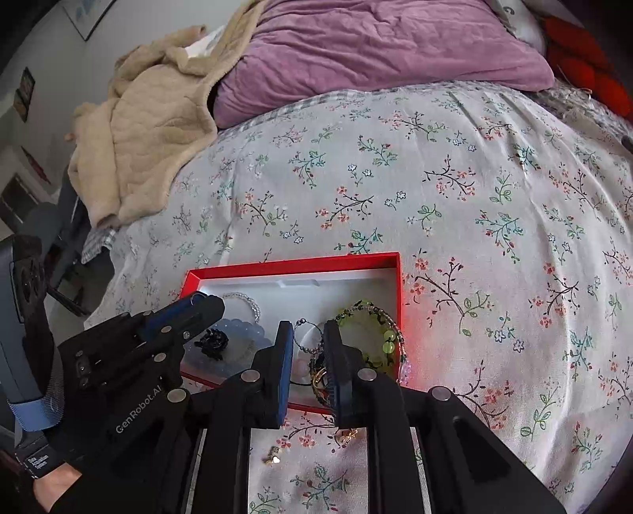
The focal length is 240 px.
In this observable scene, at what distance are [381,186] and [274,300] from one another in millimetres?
156

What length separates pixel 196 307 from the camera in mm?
148

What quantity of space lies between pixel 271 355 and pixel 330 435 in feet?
0.337

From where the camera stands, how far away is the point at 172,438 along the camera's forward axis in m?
0.043

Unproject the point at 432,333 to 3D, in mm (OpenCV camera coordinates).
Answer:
(87, 47, 152)

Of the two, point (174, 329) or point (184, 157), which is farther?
point (184, 157)

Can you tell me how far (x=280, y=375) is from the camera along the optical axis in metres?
0.076

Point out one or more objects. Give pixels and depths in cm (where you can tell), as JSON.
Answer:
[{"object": "clear bead bracelet", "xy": [245, 301]}, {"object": "beige blanket", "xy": [150, 131], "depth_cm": 46.1}, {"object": "green bead bracelet", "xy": [368, 336]}, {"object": "small gold charm", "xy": [271, 459], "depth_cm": 14.0}]

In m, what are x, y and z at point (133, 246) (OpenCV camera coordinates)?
(-0.404, -0.047, 0.451)

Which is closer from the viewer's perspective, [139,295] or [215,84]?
[139,295]

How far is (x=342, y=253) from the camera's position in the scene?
0.215 metres

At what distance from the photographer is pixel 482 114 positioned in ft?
0.654

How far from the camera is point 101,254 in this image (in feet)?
2.157

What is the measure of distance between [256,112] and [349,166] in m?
0.359

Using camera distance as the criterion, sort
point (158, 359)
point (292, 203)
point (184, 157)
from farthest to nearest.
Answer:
point (184, 157) > point (292, 203) > point (158, 359)

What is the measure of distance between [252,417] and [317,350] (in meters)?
0.090

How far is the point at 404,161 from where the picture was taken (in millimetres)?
227

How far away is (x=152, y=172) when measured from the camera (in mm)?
490
